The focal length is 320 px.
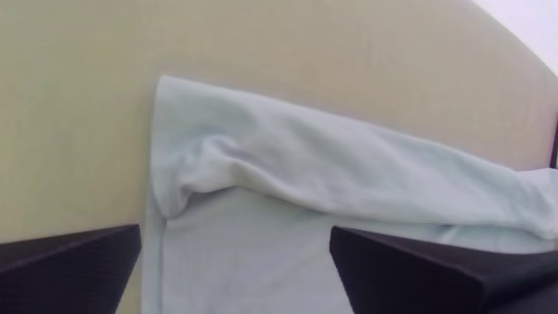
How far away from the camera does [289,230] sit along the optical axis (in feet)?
0.779

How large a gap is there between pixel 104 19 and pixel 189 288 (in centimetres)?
22.1

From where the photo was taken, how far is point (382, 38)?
1.014ft

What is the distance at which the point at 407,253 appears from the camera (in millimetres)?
71

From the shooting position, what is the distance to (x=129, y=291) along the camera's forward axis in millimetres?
193

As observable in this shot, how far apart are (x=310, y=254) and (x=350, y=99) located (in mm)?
137

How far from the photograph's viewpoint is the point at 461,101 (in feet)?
1.120

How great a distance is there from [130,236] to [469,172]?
1.175ft

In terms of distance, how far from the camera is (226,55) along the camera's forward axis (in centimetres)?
24.6

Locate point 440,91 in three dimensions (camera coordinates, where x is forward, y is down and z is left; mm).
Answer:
(328, -73, -187)

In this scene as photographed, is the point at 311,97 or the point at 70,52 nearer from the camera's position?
the point at 70,52

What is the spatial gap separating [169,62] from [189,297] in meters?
0.176

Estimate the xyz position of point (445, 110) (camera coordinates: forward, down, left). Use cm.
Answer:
(32.6, -5.1, -19.0)

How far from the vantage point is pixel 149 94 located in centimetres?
22.0

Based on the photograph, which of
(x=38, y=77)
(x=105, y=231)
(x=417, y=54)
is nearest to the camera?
(x=105, y=231)

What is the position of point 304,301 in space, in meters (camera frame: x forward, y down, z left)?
(0.234, 0.113, -0.022)

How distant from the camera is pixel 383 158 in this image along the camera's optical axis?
267 mm

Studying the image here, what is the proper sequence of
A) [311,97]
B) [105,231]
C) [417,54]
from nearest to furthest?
[105,231]
[311,97]
[417,54]

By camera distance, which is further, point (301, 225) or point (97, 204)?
point (301, 225)

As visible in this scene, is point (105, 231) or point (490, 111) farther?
point (490, 111)

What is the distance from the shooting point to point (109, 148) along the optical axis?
0.204 m

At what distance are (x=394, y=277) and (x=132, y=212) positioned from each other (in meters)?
0.183

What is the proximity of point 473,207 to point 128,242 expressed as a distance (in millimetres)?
359
